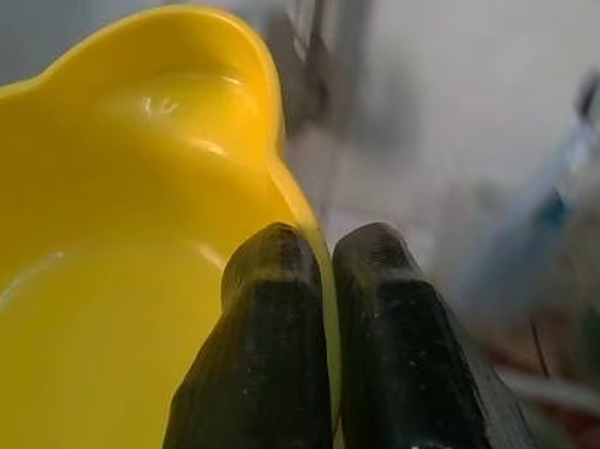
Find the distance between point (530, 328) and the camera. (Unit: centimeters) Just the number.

37.1

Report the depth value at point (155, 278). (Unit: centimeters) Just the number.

15.0

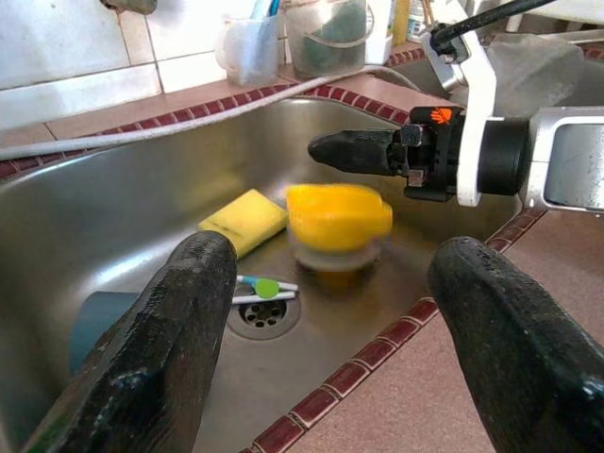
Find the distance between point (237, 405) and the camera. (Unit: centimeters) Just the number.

32.6

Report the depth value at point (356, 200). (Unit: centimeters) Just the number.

44.0

